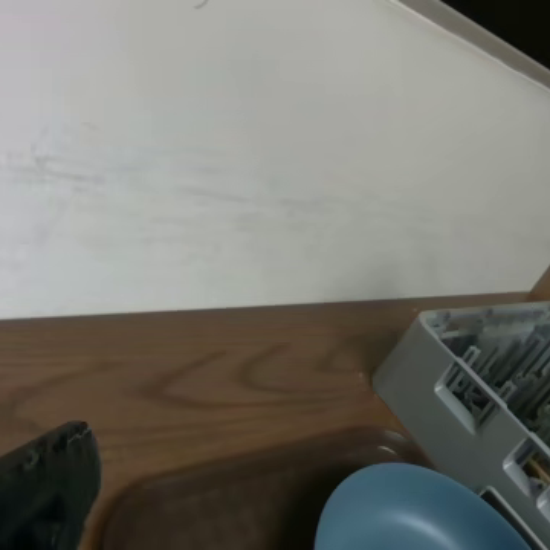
how far should the hand go to the side and up or down to be in front of the blue plate near [401, 509]
Reply in plain English.

Move 6.1 cm right and 28.1 cm down to align with the blue plate near [401, 509].

How far would the fingers have to move in a straight line to touch the brown tray near [240, 503]? Reply in plain English.

32.3 cm from the fingertips.

how far forward must the claw go to be level with the blue plate near [401, 509]
Reply in plain English.

21.0 cm along the approach axis.

